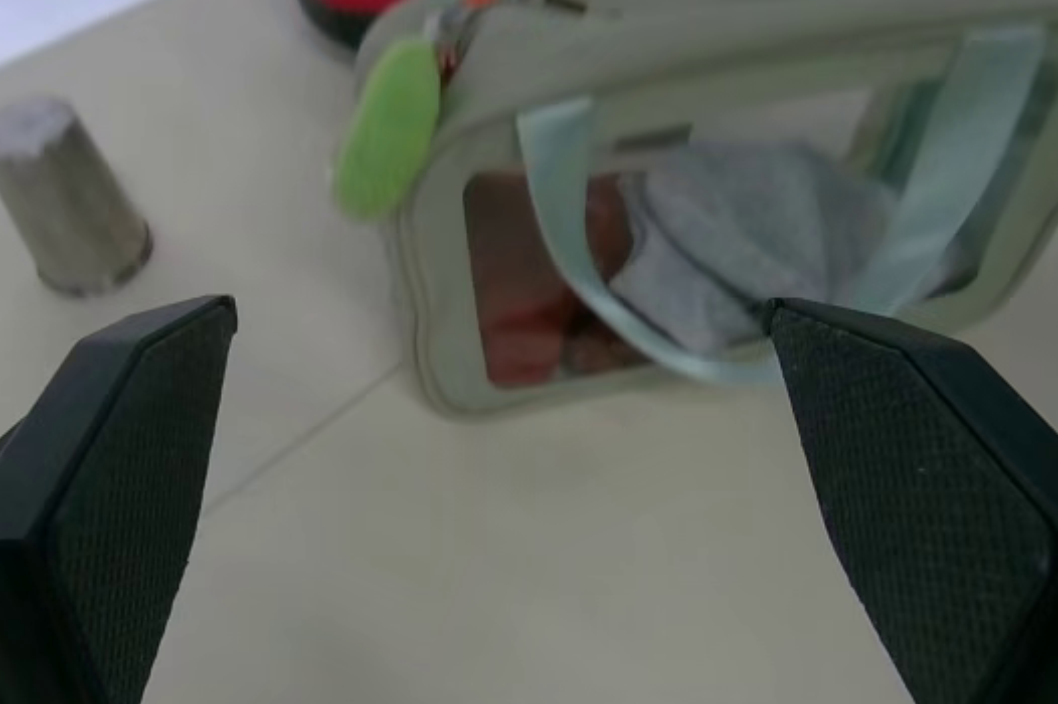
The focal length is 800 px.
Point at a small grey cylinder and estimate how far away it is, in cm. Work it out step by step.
Position in the image: (63, 192)
Edge pixels: (16, 101), (113, 289)
Span in the image = sqrt((113 - 16)^2 + (289 - 101)^2) = 212 px
Actual span: about 10.0 cm
Depth = focal length * actual span / span in the image = 800 * 10.0 / 212 = 37.7 cm
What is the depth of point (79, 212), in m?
0.377
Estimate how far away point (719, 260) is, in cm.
31.5
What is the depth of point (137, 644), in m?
0.071
